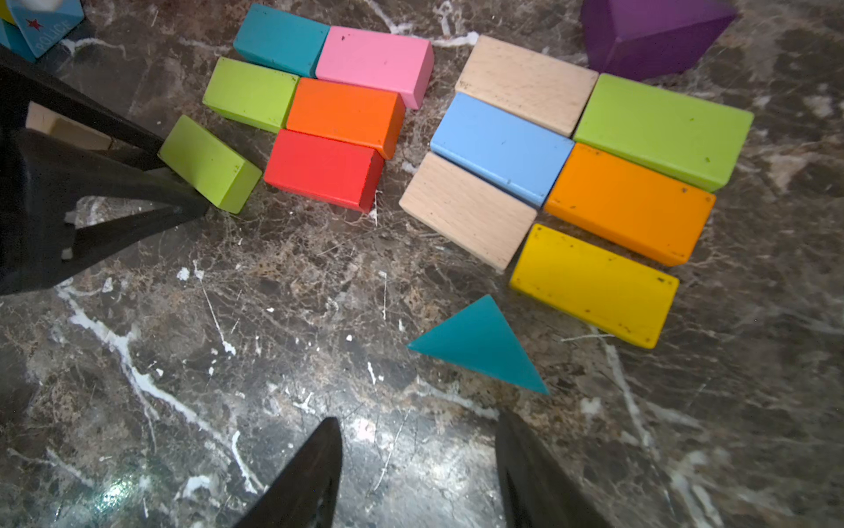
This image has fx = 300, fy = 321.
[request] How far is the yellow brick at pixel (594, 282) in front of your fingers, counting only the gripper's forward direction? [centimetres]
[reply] About 4.5 cm
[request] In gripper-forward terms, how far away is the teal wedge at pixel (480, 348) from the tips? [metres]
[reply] About 0.027 m
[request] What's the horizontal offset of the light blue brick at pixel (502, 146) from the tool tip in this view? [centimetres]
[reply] Right by 3.7 cm
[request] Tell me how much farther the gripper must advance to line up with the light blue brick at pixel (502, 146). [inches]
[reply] About 3.3 in
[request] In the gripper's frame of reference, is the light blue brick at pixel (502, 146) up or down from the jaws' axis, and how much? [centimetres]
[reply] Up by 7.1 cm
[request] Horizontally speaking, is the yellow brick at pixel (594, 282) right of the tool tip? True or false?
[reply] True
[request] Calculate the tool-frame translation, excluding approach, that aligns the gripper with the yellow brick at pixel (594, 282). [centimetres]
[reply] Right by 7.2 cm / up by 2.5 cm
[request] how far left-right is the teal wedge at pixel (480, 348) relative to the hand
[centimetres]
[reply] Right by 2.2 cm
